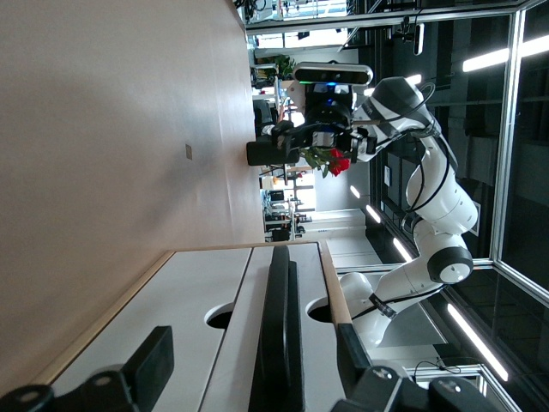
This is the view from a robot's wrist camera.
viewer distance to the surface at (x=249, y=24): 141 cm.
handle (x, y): (x=280, y=326)
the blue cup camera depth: Can't see any blue cup.
